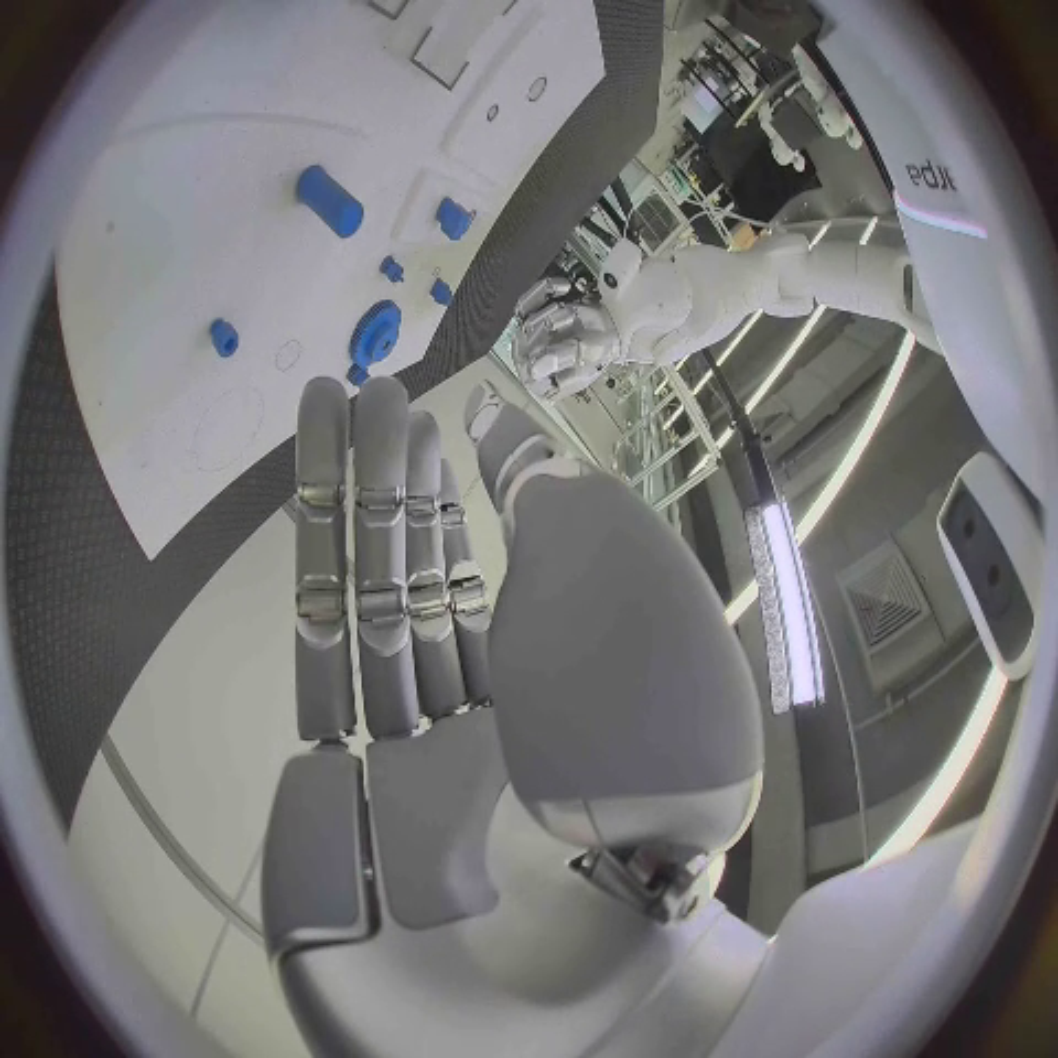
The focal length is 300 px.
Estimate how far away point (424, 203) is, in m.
0.173
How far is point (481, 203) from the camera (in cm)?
23.2
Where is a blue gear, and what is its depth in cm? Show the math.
Pixel: (375, 331)
Endpoints: (352, 382), (391, 303)
Apparent span = √((391 - 352)² + (382 - 303)²) = 88 px
Actual span ≈ 7.8 cm
Depth = focal length × actual span / apparent span = 300 × 7.8 / 88 = 26.6 cm
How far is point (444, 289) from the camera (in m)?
0.299
